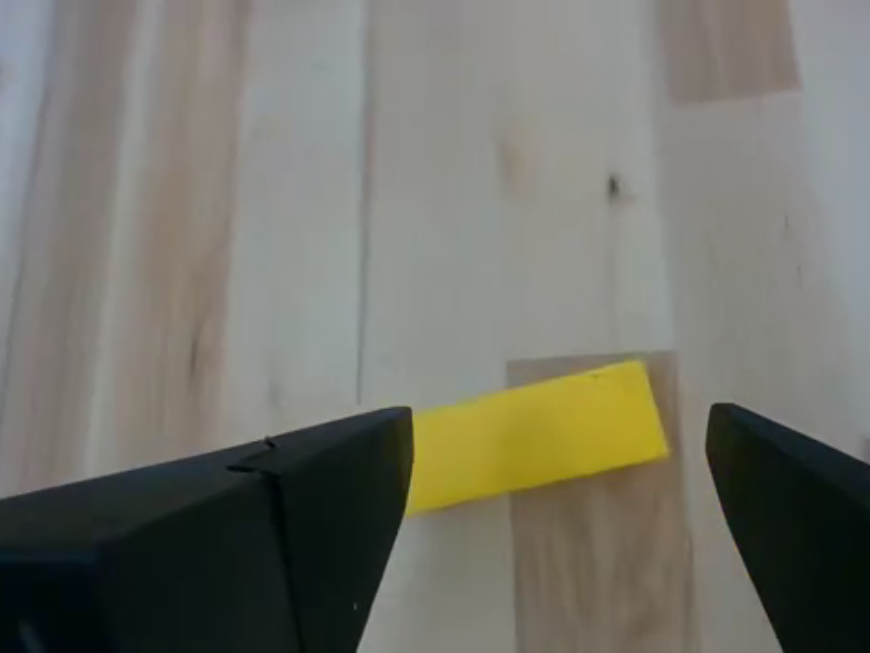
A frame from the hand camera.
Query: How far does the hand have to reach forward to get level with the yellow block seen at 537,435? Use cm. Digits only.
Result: 4.0
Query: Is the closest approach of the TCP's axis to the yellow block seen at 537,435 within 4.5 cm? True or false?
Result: True
